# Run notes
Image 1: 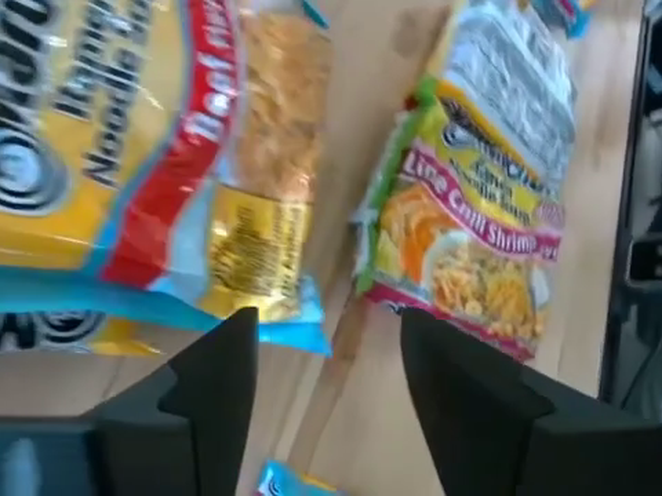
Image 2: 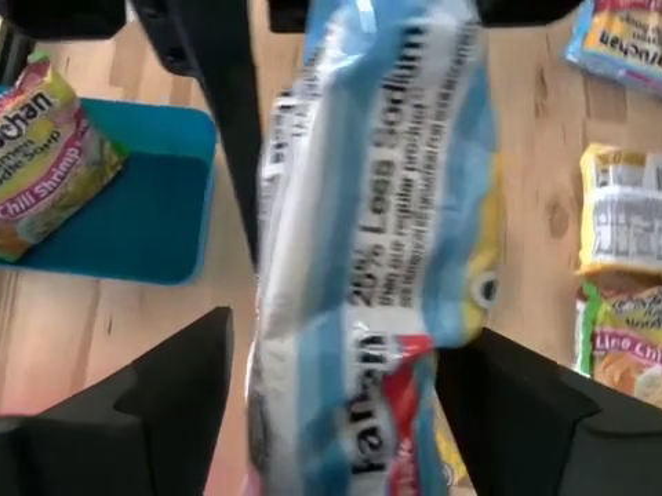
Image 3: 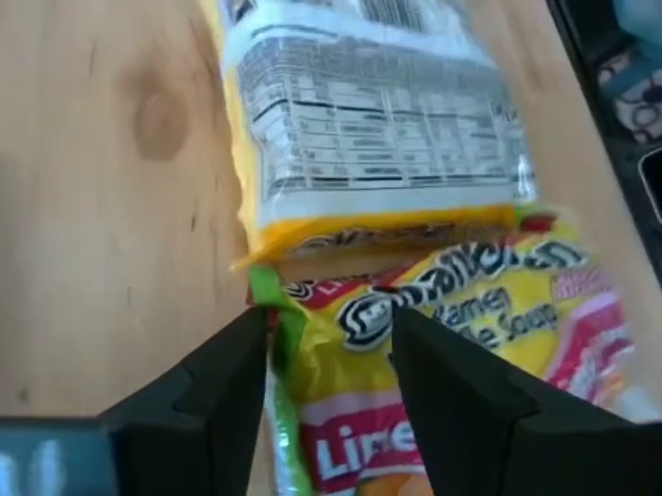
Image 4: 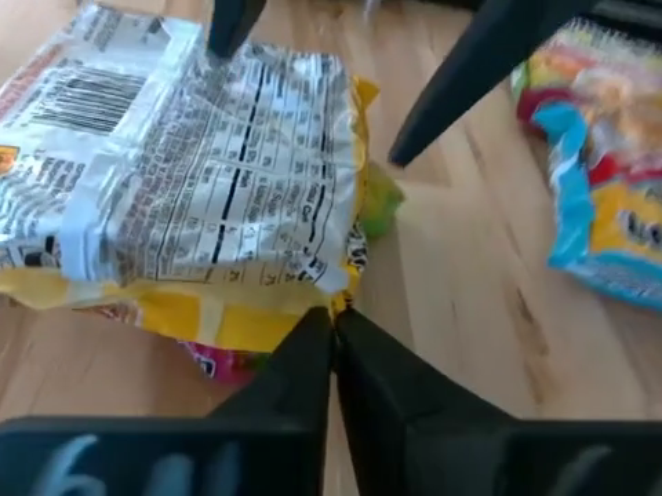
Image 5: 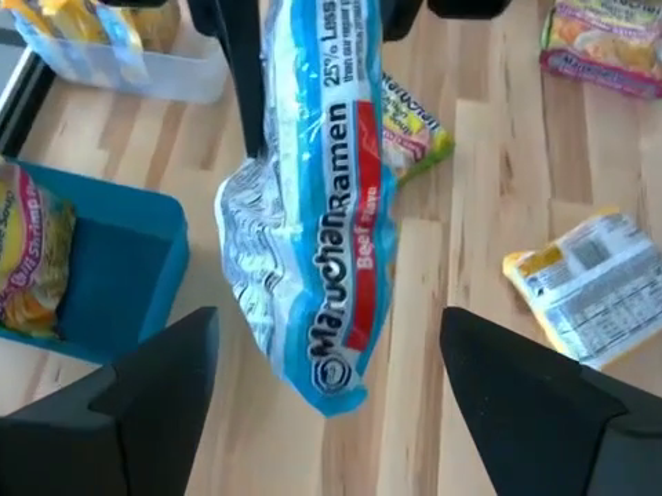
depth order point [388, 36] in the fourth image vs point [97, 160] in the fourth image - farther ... point [388, 36] in the fourth image
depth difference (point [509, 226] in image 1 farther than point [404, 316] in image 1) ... 13.6 cm
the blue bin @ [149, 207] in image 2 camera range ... 35.4 cm
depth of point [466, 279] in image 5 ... 39.3 cm
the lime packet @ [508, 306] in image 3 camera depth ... 13.4 cm
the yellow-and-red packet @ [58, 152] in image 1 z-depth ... 10.3 cm
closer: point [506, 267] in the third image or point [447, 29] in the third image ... point [506, 267] in the third image
